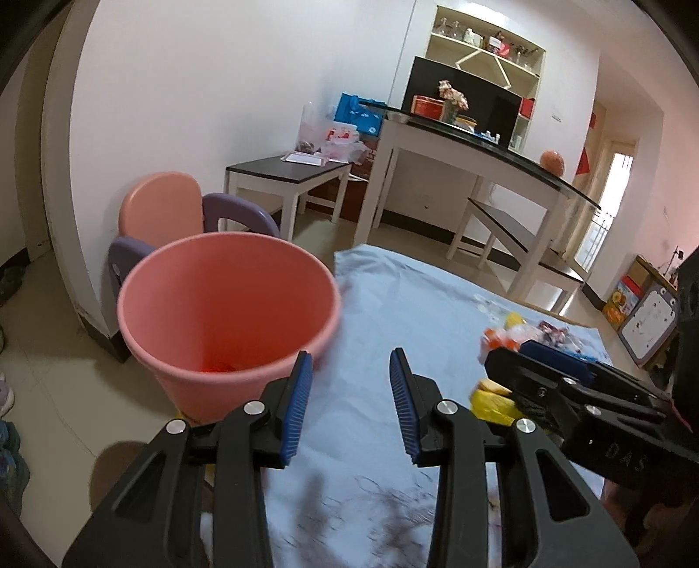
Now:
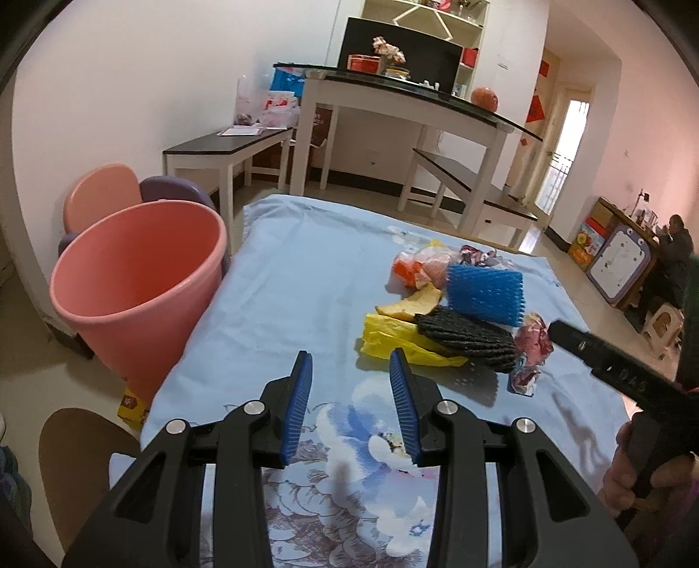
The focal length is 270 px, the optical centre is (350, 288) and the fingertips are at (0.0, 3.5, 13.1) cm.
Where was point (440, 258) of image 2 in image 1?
[530, 337]
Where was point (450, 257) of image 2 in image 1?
[537, 337]
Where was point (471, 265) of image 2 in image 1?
[552, 345]
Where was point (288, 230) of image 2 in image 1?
[386, 289]
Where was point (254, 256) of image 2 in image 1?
[363, 317]
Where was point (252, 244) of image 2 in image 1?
[358, 304]
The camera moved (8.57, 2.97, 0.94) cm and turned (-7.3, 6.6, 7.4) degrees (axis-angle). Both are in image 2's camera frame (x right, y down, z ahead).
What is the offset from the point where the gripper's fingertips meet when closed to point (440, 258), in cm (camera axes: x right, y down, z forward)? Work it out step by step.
In image 1: (530, 337)
Lens distortion: too large to triangulate
Estimated depth ~ 28.1 cm
Right of the camera ~ 9.8 cm
Down from the camera ~ -3.3 cm
Offset = (right, down, depth) - fingertips = (9.8, -3.3, 28.1) - (0.0, 3.5, 13.1) = (9.8, -6.8, 15.0) cm
Between the fingers? no
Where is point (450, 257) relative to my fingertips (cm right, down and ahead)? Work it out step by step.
In image 1: (537, 337)
Lens distortion: too large to triangulate
Estimated depth ~ 28.1 cm
Right of the camera ~ 11.0 cm
Down from the camera ~ -3.4 cm
Offset = (right, down, depth) - fingertips = (11.0, -3.4, 28.1) - (0.0, 3.5, 13.1) = (11.0, -6.9, 15.0) cm
Between the fingers? no
